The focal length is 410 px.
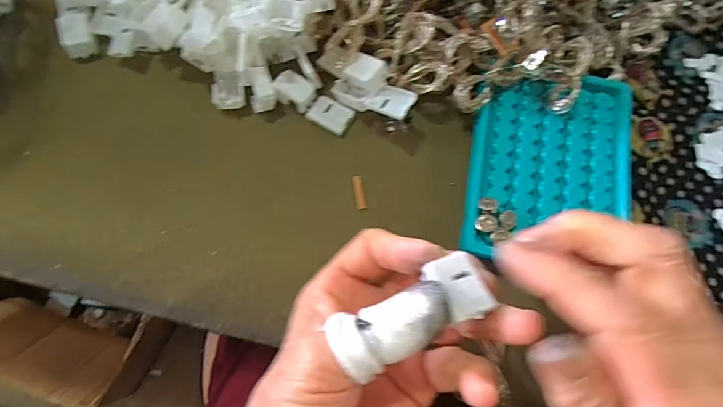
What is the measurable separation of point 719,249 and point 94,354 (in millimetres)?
801

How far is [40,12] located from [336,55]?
0.220 meters

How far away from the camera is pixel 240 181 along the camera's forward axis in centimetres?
26.6

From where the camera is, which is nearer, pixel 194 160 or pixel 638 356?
pixel 638 356

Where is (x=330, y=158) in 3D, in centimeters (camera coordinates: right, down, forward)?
(-2.1, -2.9, 27.1)

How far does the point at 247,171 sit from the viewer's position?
268 mm

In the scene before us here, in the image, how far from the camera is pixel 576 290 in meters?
0.143

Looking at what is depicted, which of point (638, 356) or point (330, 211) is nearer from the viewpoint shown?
point (638, 356)

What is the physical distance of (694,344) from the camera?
138mm

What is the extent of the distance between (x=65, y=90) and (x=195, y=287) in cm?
16.3

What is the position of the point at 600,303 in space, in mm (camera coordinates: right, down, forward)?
(81, 34, 139)

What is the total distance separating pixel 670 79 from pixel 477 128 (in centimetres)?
14.8

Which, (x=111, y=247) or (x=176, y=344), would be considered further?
(x=176, y=344)

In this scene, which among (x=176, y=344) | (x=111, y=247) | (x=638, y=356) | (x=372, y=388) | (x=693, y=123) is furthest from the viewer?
(x=176, y=344)

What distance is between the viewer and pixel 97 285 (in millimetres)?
242

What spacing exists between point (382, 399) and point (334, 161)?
5.76 inches

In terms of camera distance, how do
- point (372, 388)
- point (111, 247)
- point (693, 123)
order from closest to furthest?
point (372, 388), point (111, 247), point (693, 123)

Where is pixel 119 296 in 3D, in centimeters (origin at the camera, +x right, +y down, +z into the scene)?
(-14.2, 5.5, 24.0)

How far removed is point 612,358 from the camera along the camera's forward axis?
0.447 feet

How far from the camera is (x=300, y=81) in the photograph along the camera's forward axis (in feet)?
0.891

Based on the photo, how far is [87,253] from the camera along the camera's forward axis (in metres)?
0.248

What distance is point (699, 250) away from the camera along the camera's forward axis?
10.09 inches

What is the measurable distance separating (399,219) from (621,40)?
19.4 cm
